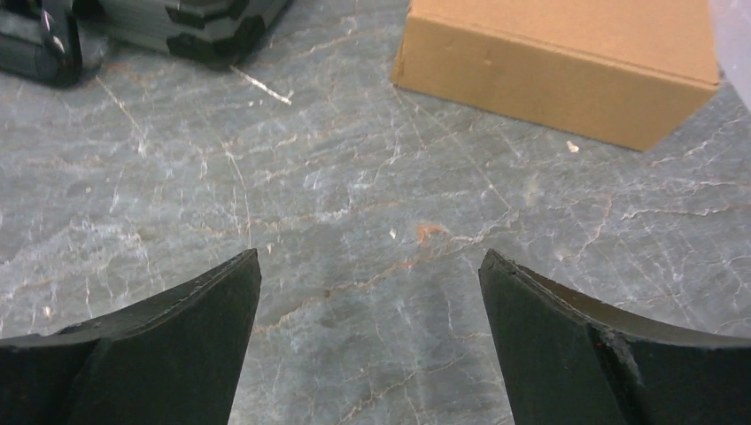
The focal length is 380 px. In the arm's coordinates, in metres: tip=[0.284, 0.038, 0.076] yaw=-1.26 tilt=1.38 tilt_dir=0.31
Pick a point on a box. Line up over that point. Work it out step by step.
Box: pixel (595, 68)
Spot straight below the gripper: (365, 303)
Gap right in the image ≈ 0.131 m
Gap up in the image ≈ 0.124 m
Image right, in the arm's axes = (cos(yaw), sin(yaw)) = (cos(-1.26), sin(-1.26)) = (0.306, -0.952)
Image up, in the arm's axes = (-sin(yaw), cos(yaw)) = (0.952, 0.306)
Move = gap right * image right + gap up * image up = 0.131 * (0.306, -0.952) + 0.124 * (0.952, 0.306) = (0.158, -0.087) m
New position = tip + move = (0.284, 0.038) + (0.158, -0.087) = (0.442, -0.049) m
Distance to move = sqrt(0.158^2 + (-0.087)^2) = 0.180 m
Lined up already (within 0.02 m)? 0.180 >= 0.02, so no
